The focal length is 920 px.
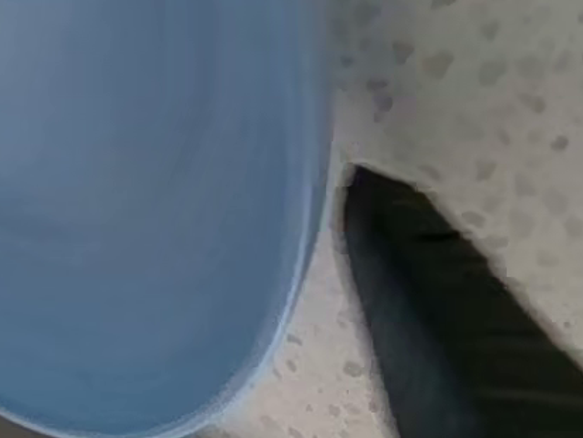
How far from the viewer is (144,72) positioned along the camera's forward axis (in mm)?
135

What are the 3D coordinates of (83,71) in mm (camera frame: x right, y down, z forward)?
(-33, -24, 143)

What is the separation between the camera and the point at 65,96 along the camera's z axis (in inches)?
5.89

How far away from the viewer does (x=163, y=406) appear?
6.26 inches

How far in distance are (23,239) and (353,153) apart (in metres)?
0.08

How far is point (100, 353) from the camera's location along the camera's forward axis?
173 mm

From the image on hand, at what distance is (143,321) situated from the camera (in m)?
0.17

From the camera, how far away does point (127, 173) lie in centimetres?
15.1

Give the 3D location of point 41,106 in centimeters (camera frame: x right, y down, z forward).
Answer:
(-4.3, -2.0, 15.5)

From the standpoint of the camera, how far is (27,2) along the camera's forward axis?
0.14 m

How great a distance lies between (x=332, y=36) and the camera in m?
0.12

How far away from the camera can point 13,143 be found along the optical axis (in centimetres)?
16.7

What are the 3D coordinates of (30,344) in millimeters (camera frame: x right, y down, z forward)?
(-54, 26, 185)
